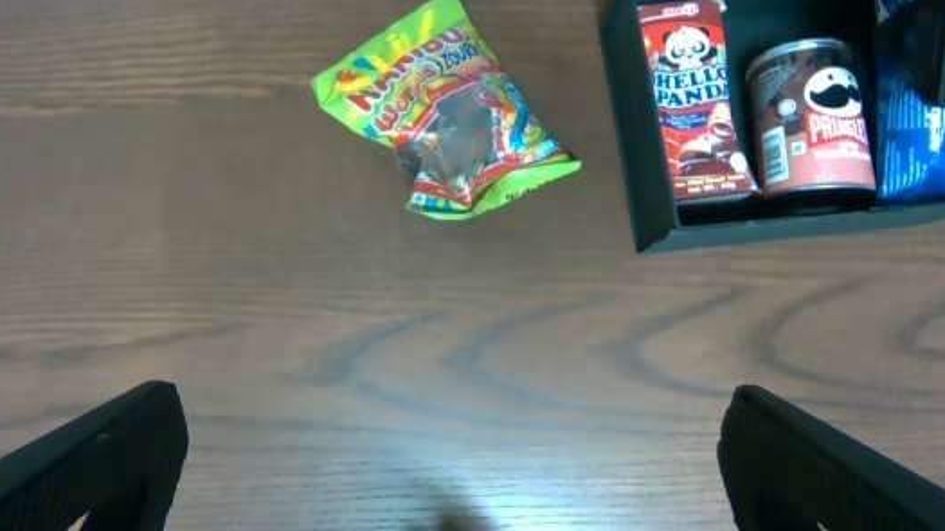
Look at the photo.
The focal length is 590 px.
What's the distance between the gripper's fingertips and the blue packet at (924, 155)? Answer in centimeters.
39 cm
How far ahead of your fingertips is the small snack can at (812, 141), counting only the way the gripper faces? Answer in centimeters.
28 cm
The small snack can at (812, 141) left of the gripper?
no
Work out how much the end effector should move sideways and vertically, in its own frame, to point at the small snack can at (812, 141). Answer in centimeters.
right: 23 cm and down: 5 cm
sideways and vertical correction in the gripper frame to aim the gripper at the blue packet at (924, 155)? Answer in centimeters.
right: 29 cm and down: 5 cm
